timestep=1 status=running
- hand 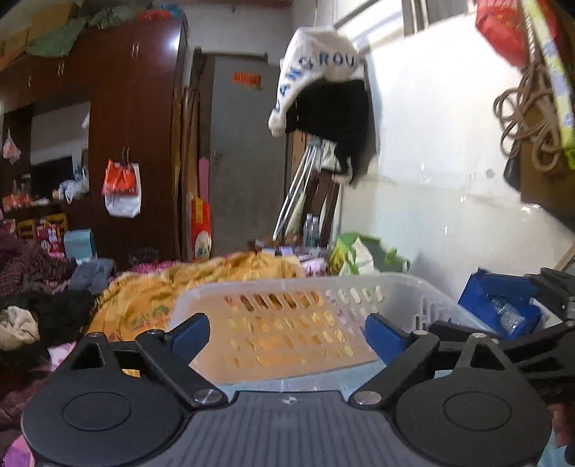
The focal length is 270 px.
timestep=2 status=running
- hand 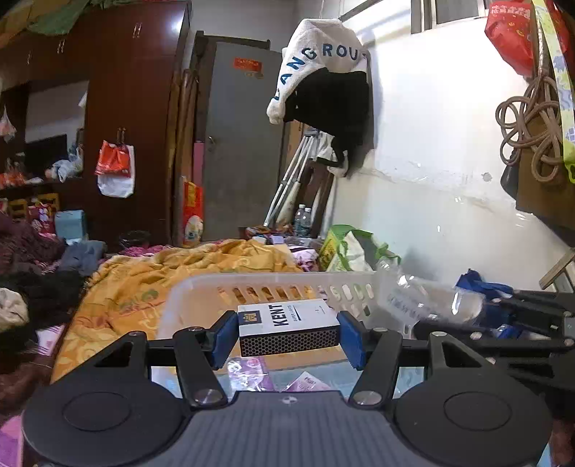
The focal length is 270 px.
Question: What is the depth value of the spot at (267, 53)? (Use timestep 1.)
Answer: 95.2 inches

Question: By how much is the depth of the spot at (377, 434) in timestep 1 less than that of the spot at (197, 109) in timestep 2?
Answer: 90.2 inches

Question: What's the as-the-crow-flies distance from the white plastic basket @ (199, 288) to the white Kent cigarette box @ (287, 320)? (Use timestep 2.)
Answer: 6.4 inches

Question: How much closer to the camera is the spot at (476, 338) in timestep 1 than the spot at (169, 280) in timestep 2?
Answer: 34.4 inches

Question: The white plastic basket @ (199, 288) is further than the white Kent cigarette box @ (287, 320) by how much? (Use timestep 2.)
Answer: 5.3 inches

